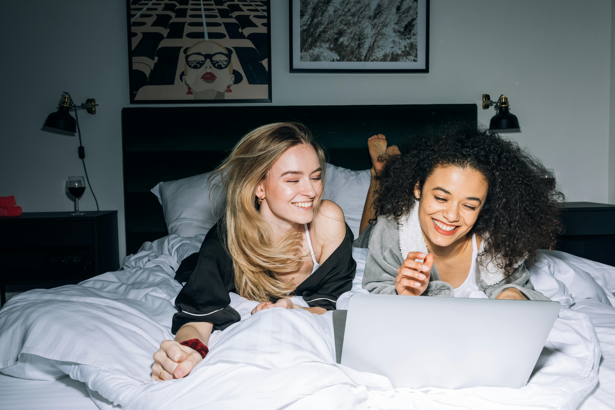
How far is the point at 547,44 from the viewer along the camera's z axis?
2562 mm

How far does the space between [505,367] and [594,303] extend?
0.78 meters

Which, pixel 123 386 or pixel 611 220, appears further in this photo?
pixel 611 220

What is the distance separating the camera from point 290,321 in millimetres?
757

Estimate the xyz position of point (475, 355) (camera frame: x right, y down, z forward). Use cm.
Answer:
(28, 25, 61)

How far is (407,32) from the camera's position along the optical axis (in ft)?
8.05

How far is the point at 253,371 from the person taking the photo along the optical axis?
62cm

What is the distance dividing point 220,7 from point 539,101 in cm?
228

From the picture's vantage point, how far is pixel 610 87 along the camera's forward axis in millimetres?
2598

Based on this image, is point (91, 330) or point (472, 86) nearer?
point (91, 330)

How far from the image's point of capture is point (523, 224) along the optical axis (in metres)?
1.14

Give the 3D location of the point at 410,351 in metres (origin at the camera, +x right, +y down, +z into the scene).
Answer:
(0.17, 0.25, 0.62)

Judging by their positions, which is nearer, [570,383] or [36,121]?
[570,383]

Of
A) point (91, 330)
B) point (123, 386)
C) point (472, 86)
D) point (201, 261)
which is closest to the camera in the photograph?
point (123, 386)

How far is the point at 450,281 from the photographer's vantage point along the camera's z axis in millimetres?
1261

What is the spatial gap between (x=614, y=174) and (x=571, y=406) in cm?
268

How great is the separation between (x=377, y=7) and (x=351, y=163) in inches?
41.4

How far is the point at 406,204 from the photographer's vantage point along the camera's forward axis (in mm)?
1229

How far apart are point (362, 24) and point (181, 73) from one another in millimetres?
1235

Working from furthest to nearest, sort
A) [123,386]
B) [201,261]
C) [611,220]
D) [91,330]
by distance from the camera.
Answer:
1. [611,220]
2. [201,261]
3. [91,330]
4. [123,386]

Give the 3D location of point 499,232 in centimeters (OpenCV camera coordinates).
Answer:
(60, 8, 114)

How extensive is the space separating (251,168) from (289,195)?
0.16 m

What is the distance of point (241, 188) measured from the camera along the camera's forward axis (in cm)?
120
